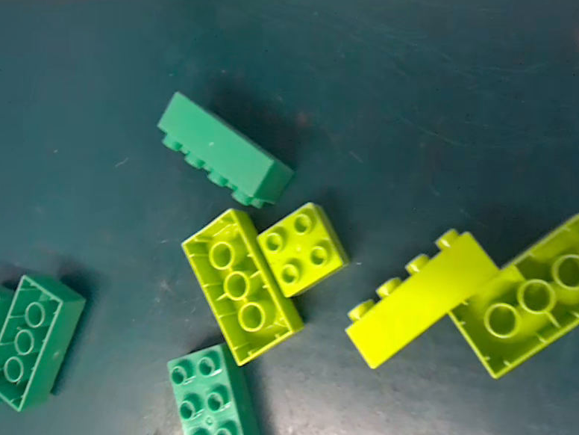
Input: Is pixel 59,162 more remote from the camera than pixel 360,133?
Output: yes
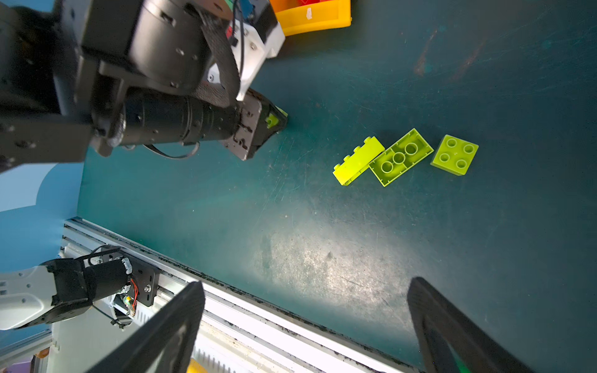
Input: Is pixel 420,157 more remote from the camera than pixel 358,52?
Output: no
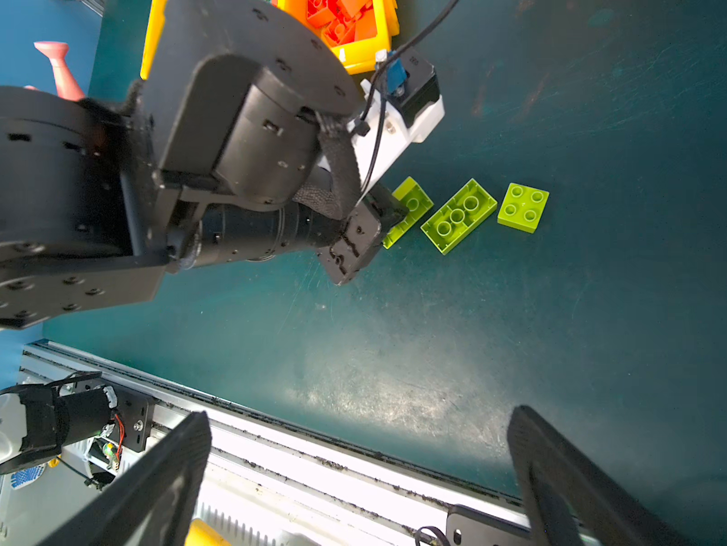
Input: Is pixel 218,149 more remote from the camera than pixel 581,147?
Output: no
